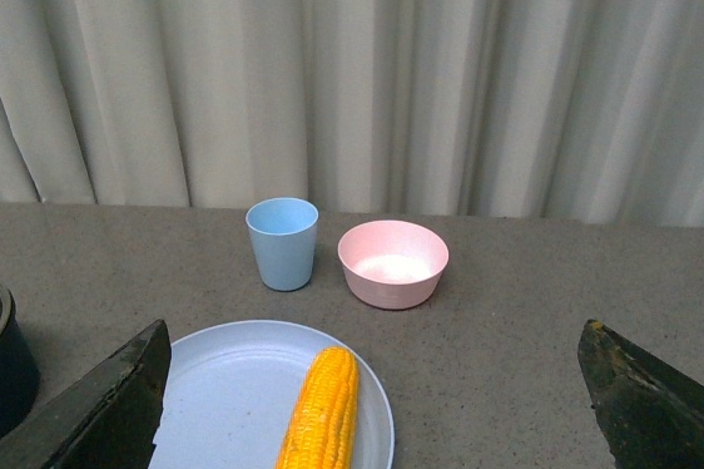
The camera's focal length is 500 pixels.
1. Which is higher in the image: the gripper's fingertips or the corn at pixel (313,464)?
the gripper's fingertips
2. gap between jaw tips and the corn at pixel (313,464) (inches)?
10.2
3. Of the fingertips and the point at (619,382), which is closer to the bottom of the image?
the point at (619,382)
